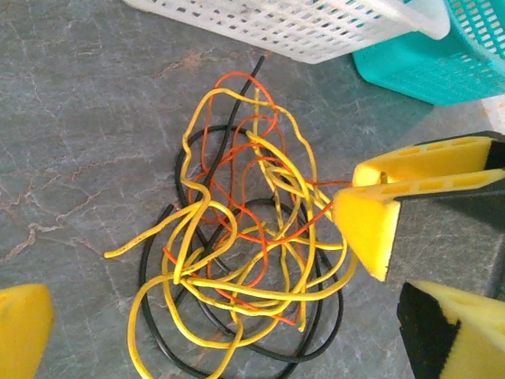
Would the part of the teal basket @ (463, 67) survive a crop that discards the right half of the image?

no

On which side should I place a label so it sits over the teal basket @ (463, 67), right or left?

right

